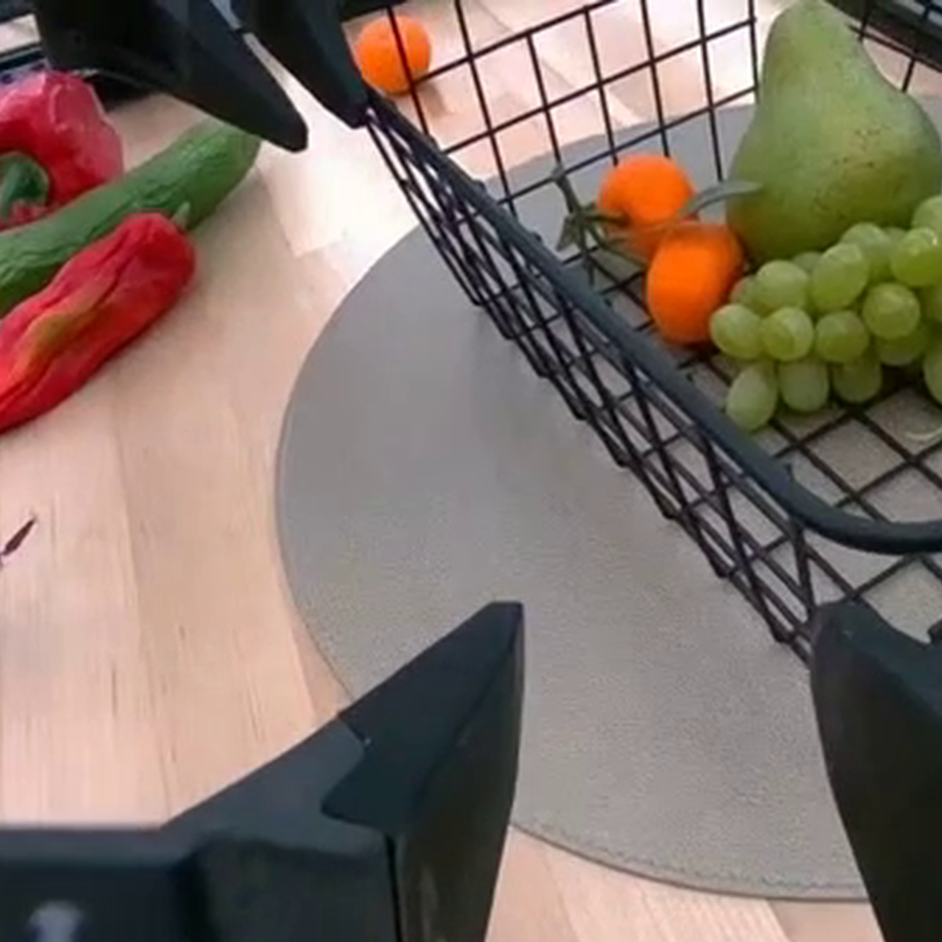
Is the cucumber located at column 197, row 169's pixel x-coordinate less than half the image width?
yes
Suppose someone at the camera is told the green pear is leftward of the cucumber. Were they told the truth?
no
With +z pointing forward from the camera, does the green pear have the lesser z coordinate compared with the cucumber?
yes
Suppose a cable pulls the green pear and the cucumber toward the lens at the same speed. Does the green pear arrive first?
yes
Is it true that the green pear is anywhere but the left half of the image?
yes
